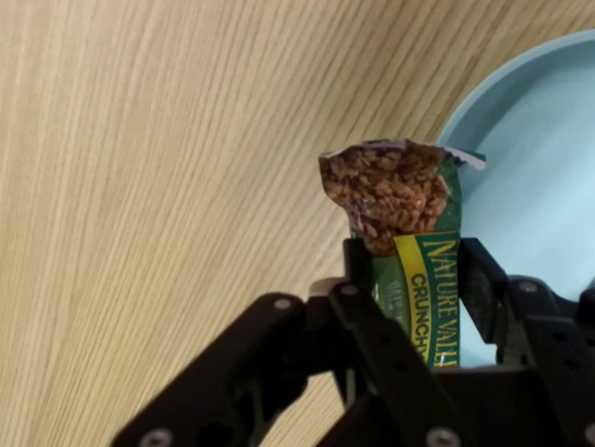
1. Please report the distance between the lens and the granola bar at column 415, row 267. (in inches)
5.9 in
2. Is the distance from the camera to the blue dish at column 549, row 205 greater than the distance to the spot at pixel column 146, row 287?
no
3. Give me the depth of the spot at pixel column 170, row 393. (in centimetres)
8.9 cm
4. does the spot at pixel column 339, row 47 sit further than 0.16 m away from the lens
yes
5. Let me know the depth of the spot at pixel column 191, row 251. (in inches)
10.2 in
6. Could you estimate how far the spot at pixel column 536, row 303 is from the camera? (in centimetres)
10.9 cm
